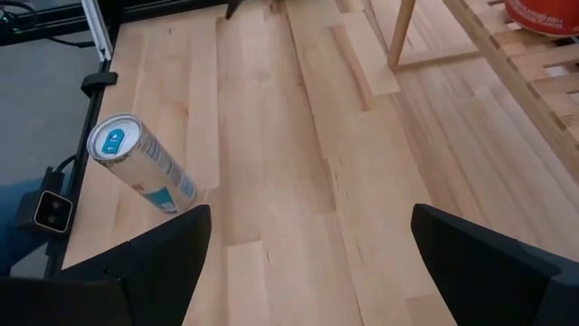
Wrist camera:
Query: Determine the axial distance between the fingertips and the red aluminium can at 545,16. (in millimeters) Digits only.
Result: 138
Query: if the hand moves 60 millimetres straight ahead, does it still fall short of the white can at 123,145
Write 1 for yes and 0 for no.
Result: 1
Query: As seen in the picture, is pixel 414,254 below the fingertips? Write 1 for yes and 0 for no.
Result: 1
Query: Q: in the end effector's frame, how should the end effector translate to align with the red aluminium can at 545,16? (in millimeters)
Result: 176 to the right; 82 up
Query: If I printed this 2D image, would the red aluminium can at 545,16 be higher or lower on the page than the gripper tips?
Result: higher
